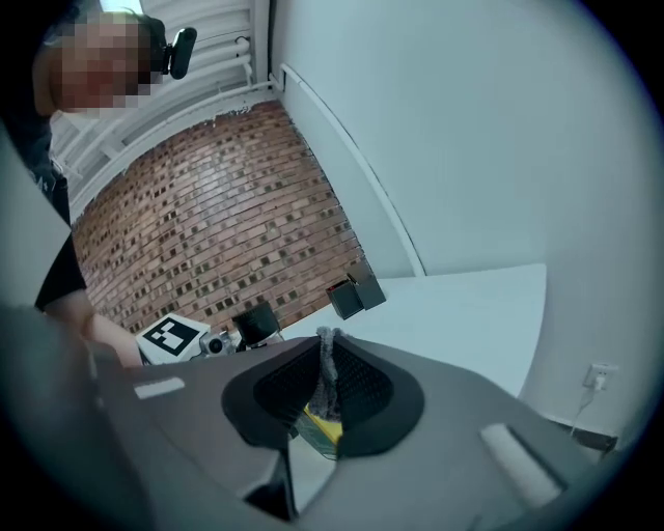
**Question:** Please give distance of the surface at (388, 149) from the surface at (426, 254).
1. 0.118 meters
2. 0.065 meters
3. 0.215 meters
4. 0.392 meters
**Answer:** 4. 0.392 meters

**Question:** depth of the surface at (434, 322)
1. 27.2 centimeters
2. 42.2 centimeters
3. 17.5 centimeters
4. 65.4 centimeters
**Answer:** 1. 27.2 centimeters

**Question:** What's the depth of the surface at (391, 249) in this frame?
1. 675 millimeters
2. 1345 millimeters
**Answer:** 1. 675 millimeters

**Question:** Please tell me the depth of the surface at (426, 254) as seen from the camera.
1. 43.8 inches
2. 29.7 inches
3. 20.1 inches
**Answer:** 3. 20.1 inches

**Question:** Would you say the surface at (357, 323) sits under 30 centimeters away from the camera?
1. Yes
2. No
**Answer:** 2. No

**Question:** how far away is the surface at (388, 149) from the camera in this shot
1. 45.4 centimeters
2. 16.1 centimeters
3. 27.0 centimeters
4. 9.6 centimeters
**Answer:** 1. 45.4 centimeters

